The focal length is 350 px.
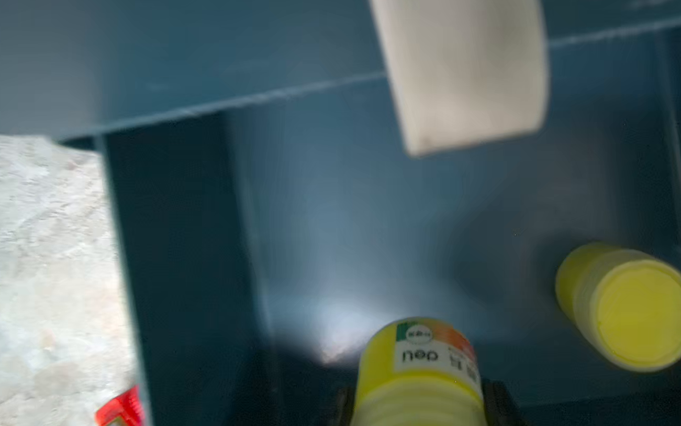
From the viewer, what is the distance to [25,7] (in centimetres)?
5.6

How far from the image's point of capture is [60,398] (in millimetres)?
286

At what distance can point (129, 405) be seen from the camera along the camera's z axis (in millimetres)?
253

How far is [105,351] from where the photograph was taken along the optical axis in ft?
0.904

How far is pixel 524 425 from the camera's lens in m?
0.072

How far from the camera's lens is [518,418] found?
0.243ft

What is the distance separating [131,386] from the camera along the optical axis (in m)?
0.271

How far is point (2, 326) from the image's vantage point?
0.298 meters
